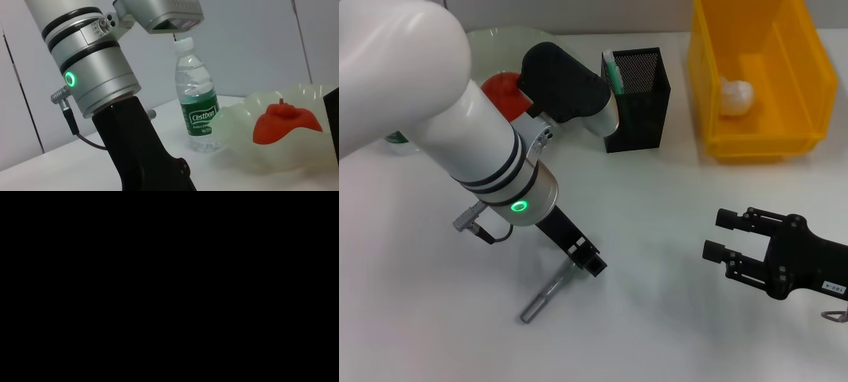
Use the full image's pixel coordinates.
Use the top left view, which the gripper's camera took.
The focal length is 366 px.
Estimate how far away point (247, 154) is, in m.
0.46
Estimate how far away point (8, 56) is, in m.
0.82
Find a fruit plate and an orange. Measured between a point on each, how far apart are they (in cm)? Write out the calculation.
Fruit plate: pixel (240, 124), depth: about 55.8 cm
Orange: pixel (286, 120), depth: about 46.8 cm
Offset across the image: about 4.3 cm
Depth offset = 55.8 - 46.8 = 9.0 cm
Straight-line distance = sqrt(offset across the image^2 + depth offset^2) = sqrt(4.3^2 + 9.0^2) = 10.0 cm
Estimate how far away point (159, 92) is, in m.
0.97
